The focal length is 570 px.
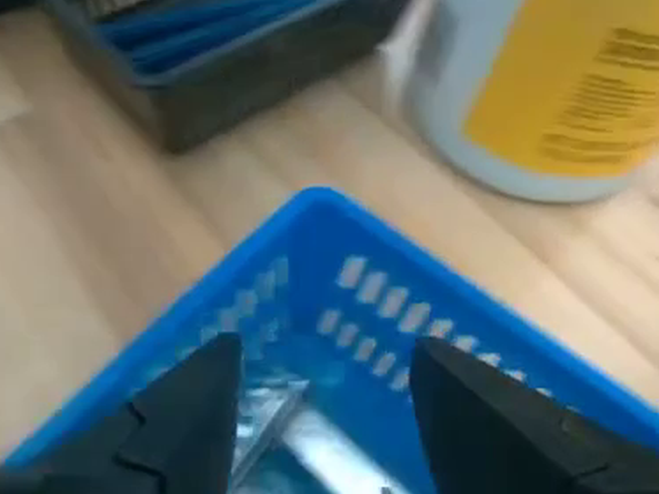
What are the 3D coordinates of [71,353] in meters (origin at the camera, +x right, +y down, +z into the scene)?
(-0.082, 0.034, 0.175)

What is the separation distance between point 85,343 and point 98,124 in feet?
0.319

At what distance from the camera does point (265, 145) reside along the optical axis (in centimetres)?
23.5

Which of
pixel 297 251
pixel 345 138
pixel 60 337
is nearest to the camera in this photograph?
pixel 297 251

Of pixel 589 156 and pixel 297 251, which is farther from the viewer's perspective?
pixel 589 156

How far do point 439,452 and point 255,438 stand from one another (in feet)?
0.238

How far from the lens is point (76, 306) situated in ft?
0.605

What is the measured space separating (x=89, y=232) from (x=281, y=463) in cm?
10.7

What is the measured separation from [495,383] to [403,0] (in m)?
0.201

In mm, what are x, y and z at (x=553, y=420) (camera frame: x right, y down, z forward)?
(28, 22, 73)

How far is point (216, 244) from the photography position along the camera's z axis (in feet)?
0.676

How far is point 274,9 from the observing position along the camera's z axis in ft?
0.826

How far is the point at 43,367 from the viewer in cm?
17.1

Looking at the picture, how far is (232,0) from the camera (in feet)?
0.834

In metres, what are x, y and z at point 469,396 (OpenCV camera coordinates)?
(0.020, 0.021, 0.083)

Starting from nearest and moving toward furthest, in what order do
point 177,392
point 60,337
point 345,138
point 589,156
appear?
point 177,392, point 60,337, point 589,156, point 345,138

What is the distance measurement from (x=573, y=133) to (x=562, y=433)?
6.27 inches

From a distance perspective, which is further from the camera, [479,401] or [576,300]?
[576,300]

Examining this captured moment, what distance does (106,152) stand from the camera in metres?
0.221

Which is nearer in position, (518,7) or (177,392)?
(177,392)

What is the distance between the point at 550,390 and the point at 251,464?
0.261 feet

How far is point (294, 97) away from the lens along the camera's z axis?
0.253m

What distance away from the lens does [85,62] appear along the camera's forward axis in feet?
0.738
